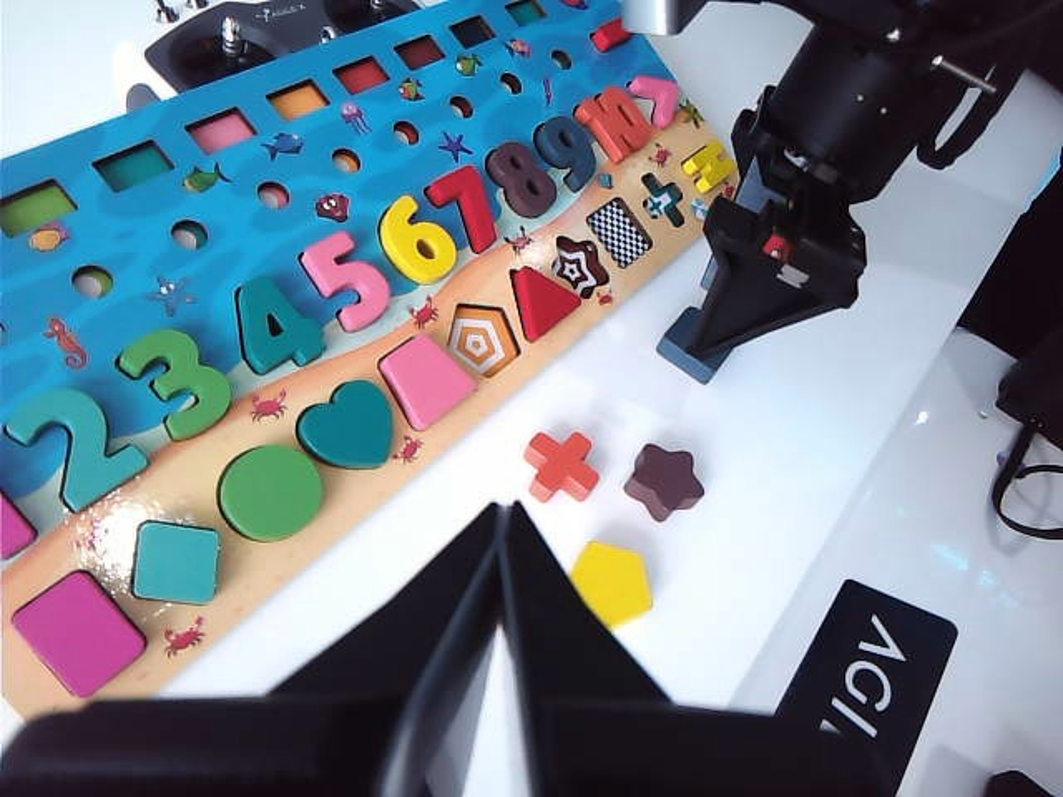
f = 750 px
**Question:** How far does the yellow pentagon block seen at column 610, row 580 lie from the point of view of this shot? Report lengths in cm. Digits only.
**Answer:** 34.6

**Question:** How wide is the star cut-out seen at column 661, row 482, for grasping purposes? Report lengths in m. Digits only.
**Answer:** 0.037

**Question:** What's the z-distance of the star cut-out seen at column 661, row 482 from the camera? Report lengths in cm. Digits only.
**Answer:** 36.9

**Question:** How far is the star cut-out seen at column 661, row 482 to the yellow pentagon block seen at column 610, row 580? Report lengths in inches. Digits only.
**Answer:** 2.2

